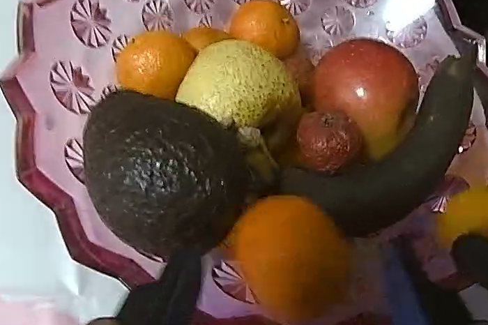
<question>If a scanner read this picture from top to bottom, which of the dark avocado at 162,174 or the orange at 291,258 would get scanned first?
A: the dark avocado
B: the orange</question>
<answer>A: the dark avocado</answer>
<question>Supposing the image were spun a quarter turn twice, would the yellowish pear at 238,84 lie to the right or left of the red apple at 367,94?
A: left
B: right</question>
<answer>B: right</answer>
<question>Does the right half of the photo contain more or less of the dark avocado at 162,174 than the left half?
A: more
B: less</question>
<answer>B: less</answer>
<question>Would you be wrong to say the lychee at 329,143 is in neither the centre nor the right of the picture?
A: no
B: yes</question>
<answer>B: yes</answer>
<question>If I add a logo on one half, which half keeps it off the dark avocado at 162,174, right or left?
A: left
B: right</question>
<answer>B: right</answer>
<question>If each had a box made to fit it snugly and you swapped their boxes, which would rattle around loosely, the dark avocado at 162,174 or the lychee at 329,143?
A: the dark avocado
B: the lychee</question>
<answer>B: the lychee</answer>
